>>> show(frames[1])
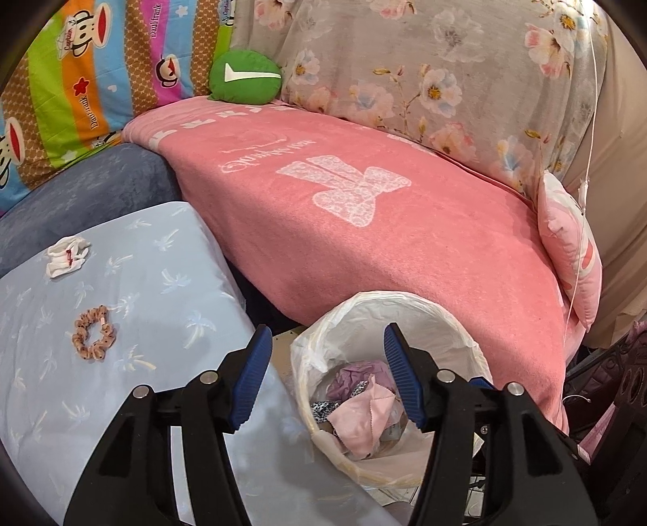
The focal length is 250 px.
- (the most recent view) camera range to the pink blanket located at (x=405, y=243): 38 cm
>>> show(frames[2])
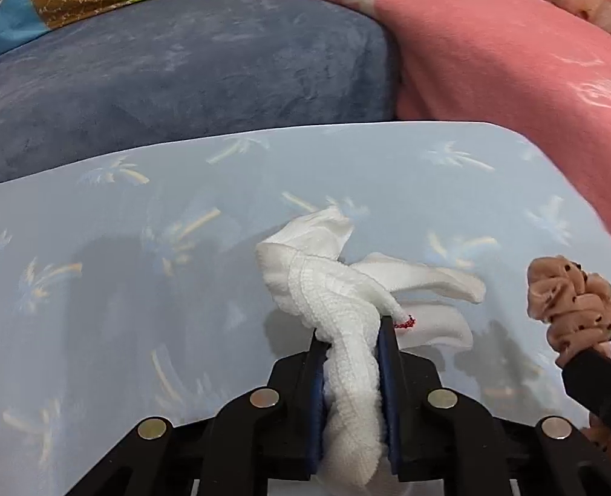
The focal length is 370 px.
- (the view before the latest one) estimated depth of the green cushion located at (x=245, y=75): 83 cm
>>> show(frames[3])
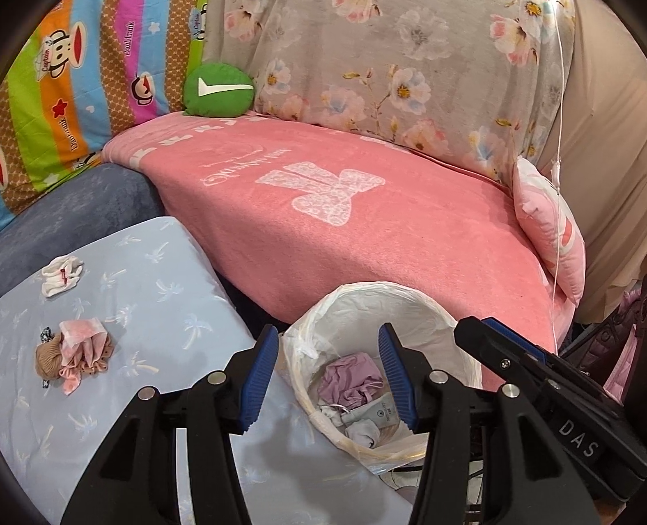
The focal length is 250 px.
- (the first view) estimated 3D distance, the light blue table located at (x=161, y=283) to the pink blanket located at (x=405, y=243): 36 cm
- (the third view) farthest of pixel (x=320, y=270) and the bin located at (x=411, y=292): pixel (x=320, y=270)
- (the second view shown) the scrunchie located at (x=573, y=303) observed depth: 10 cm
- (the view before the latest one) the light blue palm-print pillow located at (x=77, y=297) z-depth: 18 cm
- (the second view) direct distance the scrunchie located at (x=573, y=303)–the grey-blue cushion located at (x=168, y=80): 42 cm
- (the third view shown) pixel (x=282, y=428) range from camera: 21 cm
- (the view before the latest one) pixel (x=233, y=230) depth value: 21 cm
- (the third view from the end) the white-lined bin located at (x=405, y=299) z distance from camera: 33 cm
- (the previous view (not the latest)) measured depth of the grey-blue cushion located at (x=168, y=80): 37 cm
